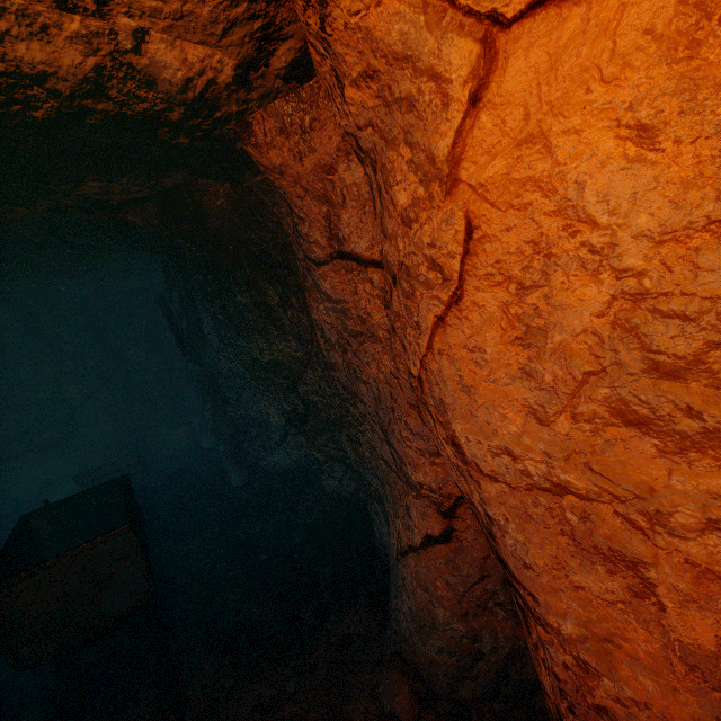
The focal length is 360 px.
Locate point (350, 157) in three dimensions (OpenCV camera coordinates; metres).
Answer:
(-0.07, -1.39, 2.47)

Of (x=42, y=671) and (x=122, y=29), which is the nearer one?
(x=122, y=29)

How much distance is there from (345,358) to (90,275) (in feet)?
20.1

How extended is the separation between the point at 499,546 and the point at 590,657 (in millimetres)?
551

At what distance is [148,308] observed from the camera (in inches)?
373

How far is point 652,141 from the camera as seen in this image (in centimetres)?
115

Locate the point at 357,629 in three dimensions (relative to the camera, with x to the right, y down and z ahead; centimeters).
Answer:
(-3, 239, 320)

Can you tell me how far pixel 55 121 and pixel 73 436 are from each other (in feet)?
28.7

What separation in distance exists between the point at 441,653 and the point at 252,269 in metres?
4.10

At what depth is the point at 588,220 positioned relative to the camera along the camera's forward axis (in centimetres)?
136

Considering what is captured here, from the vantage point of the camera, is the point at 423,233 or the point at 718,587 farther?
the point at 423,233

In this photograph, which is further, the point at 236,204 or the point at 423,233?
the point at 236,204

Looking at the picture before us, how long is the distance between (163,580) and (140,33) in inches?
212

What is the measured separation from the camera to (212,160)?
336cm

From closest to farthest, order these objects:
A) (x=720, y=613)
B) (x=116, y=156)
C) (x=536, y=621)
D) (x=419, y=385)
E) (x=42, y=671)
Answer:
(x=720, y=613) → (x=536, y=621) → (x=419, y=385) → (x=116, y=156) → (x=42, y=671)

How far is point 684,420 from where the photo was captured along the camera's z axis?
1.34 metres

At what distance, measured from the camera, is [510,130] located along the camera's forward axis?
56.2 inches

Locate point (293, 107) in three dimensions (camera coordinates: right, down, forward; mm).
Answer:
(-454, -1711, 2439)

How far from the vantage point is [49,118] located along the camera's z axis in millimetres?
2104

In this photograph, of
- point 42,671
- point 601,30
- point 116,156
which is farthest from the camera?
point 42,671

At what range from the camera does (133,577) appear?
3.20 meters

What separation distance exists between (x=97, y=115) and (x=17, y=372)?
27.6 ft

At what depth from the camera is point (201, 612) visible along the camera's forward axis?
12.7 feet
